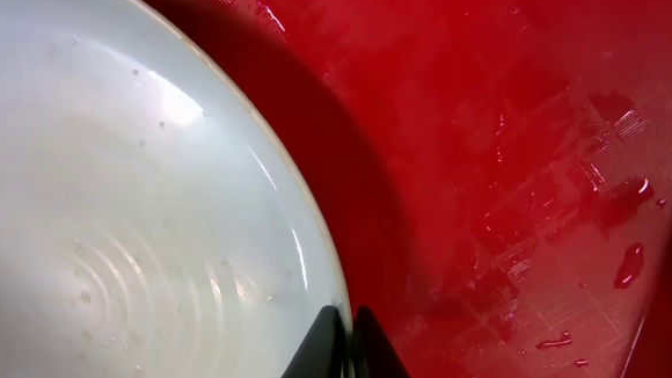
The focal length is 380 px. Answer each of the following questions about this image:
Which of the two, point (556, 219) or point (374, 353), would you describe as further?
point (556, 219)

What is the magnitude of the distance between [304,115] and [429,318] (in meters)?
0.064

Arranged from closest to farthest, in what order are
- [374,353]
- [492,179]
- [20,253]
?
[374,353], [492,179], [20,253]

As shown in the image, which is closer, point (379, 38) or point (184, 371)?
point (379, 38)

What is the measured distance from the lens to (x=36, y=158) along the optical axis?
9.8 cm

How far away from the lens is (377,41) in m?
0.083

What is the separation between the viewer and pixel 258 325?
105mm

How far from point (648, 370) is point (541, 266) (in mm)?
42

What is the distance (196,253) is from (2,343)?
0.078 m

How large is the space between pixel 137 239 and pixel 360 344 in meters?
0.067

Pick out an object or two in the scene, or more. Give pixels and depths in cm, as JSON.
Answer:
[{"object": "red tray floor", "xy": [629, 193], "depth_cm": 8.5}]

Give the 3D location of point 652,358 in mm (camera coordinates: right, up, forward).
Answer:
(83, -44, 95)

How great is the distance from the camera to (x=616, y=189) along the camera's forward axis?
85 mm

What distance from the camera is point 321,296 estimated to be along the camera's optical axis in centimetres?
9.9

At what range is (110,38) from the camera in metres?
0.087

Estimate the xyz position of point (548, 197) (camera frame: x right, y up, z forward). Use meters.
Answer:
(0.051, -0.002, 0.088)

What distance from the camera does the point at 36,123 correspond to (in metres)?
0.096

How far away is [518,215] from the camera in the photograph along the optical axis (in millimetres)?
90
